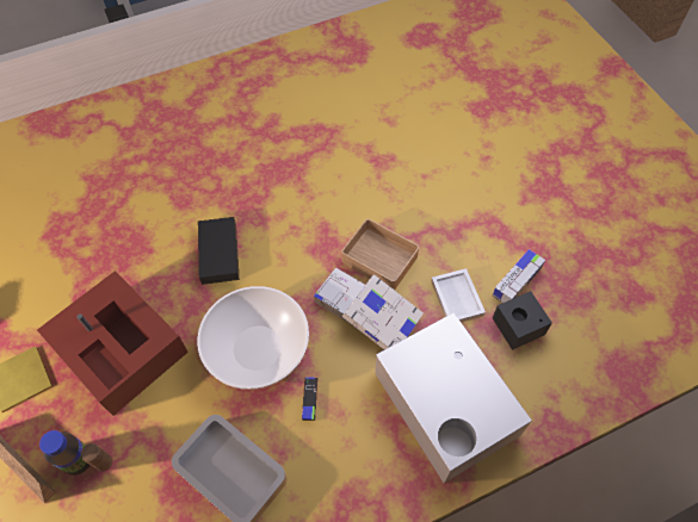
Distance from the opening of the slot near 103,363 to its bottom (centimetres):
1.5
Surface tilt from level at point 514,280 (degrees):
0
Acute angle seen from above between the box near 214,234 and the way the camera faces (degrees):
7
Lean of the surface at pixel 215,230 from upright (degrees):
90
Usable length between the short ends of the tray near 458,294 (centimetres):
7.2
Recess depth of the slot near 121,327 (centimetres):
5.2
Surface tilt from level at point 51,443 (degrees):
1
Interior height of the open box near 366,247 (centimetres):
2.9
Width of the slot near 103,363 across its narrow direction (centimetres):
3.6
